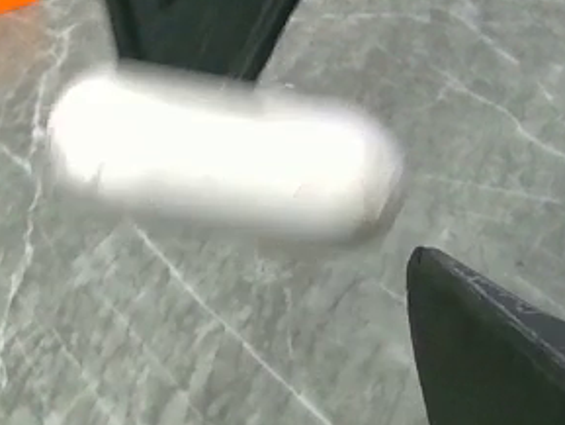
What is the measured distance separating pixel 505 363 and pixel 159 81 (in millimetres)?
81

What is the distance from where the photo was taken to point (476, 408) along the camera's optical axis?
111 millimetres

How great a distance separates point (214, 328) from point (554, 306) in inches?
6.76

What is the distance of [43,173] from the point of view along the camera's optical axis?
0.52 meters

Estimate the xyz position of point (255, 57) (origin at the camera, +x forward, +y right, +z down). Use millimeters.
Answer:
(148, -5, -30)

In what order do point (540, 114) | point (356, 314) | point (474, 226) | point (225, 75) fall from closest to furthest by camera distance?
point (225, 75) → point (356, 314) → point (474, 226) → point (540, 114)

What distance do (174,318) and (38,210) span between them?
0.14 metres

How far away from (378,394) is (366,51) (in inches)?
11.06

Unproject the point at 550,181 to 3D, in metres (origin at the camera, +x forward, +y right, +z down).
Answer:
(0.449, 0.152, -0.018)

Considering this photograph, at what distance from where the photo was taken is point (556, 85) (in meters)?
0.51

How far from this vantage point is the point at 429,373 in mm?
135

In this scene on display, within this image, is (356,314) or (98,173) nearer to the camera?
(98,173)

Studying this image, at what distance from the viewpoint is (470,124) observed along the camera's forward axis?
49.2 centimetres

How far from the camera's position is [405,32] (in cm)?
57.4

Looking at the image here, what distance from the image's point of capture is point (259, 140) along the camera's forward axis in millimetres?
127

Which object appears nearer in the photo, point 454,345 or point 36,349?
point 454,345

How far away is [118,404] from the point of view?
385 millimetres

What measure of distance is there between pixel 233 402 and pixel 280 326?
49mm

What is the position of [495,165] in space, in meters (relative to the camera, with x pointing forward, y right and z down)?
(0.464, 0.125, -0.028)

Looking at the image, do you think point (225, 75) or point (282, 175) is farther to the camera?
point (225, 75)

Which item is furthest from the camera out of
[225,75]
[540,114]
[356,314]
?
[540,114]

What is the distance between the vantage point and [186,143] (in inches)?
4.92

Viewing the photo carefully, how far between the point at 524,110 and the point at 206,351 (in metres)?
0.25
